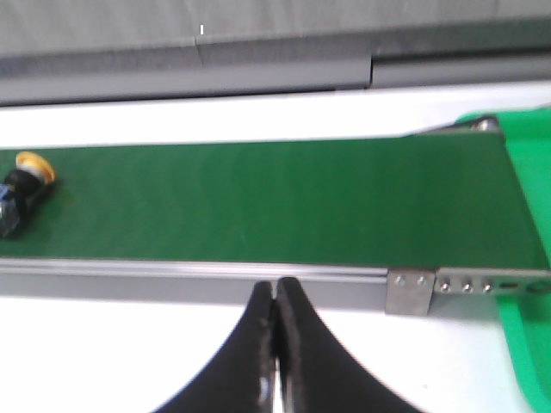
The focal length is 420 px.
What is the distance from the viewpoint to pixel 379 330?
35.2cm

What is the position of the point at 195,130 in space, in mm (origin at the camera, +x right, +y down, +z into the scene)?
(-104, -89, 567)

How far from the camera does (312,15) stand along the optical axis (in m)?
0.541

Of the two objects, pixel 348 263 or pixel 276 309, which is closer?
pixel 276 309

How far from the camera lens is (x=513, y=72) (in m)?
0.538

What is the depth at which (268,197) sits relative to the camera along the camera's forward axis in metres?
0.373

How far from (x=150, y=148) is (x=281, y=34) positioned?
215 millimetres

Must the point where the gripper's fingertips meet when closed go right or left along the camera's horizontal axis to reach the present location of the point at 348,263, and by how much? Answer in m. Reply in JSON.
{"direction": "right", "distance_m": 0.054}

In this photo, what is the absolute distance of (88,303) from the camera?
40.9 cm

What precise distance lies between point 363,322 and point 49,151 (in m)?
0.368

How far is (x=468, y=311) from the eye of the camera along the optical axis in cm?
35.3

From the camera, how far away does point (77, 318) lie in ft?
1.308

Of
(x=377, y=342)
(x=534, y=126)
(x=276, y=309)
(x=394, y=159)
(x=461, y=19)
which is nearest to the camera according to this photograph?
(x=276, y=309)

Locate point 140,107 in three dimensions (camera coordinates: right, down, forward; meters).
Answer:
(-0.192, -0.129, 0.619)

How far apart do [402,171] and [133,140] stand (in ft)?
1.190

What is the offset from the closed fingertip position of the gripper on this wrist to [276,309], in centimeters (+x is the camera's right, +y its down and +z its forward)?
(-0.2, -0.7, -2.2)

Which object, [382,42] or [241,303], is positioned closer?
[241,303]

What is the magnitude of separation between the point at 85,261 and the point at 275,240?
0.529ft

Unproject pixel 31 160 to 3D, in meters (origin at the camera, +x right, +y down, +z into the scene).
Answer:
(-0.234, -0.035, 0.414)

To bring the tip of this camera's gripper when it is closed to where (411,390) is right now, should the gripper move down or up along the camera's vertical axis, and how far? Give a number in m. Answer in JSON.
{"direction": "down", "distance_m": 0.113}

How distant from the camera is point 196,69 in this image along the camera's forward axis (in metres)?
0.565

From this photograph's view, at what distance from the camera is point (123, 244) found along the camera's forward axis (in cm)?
36.0

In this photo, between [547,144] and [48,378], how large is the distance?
535mm

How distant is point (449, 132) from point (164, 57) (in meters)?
0.366

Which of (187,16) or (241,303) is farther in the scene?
(187,16)

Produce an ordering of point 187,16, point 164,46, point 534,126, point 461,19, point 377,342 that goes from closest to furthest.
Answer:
1. point 377,342
2. point 534,126
3. point 461,19
4. point 164,46
5. point 187,16

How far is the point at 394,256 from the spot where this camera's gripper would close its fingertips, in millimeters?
218
